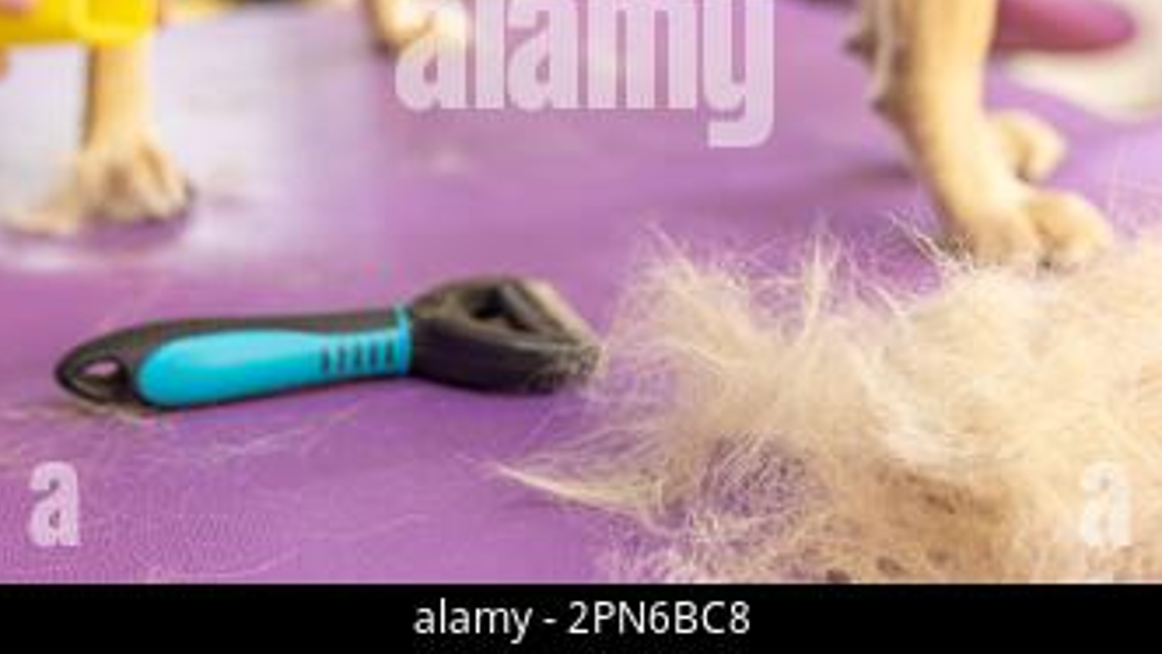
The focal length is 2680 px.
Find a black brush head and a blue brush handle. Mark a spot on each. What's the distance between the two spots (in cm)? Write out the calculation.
Black brush head: pixel (502, 337), depth ≈ 80.9 cm
Blue brush handle: pixel (239, 358), depth ≈ 80.2 cm
Gap in the image plane ≈ 7.9 cm
Depth gap = 80.9 − 80.2 = 0.7 cm
Straight-line distance = √(gap in the image plane² + depth gap²) = √(7.9² + 0.7²) = 7.9 cm
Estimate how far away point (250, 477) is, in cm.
75.5
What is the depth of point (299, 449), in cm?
77.2
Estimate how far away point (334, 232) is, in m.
0.969
